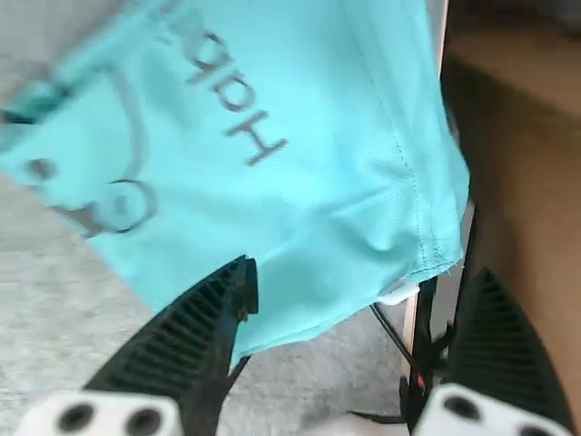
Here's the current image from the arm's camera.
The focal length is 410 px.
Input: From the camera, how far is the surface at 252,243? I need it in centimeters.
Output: About 21.0 cm.
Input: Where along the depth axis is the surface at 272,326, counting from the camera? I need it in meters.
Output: Roughly 0.215 m from the viewpoint.
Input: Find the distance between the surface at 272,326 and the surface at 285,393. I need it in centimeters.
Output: They're about 7.3 cm apart.
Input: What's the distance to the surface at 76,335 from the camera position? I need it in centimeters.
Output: Its depth is about 24.8 cm.
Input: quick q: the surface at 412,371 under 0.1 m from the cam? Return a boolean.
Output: false
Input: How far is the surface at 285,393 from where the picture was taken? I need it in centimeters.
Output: Its depth is about 26.2 cm.
